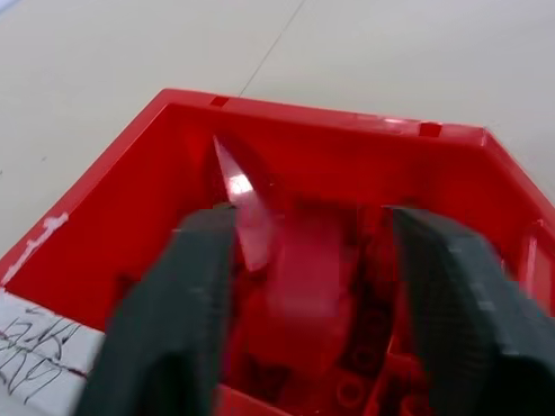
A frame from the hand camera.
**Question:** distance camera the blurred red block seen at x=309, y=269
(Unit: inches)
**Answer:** 7.0

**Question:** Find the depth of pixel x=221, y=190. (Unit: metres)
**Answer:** 0.200

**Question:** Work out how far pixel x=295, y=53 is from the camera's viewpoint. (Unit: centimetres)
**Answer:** 36.1

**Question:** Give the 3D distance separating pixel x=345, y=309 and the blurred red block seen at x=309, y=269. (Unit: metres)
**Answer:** 0.021

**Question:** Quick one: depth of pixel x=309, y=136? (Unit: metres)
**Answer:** 0.181

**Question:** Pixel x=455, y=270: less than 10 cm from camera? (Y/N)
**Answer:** Y

